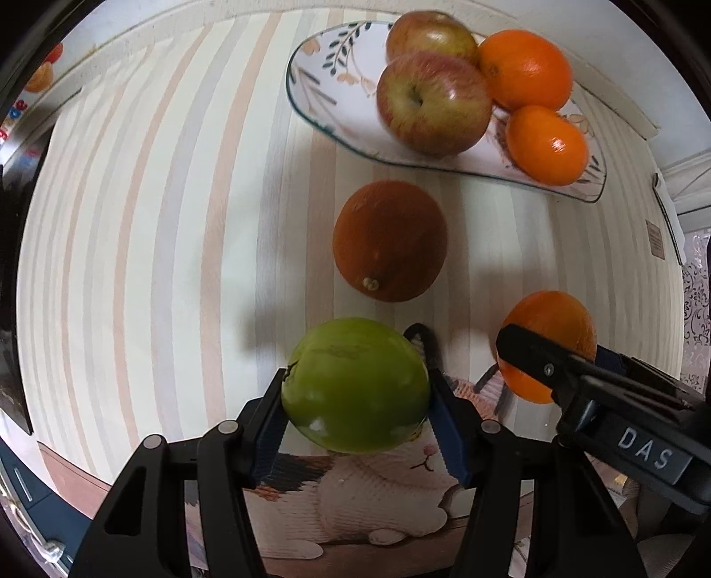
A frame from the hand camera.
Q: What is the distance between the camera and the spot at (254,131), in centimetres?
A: 14.7 cm
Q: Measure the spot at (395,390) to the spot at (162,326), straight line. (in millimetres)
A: 143 mm
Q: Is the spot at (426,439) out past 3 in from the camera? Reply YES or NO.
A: YES
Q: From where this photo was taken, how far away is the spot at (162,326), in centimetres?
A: 13.7 cm
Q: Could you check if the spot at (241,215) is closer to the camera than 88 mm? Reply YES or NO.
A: NO
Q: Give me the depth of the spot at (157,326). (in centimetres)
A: 13.6 cm
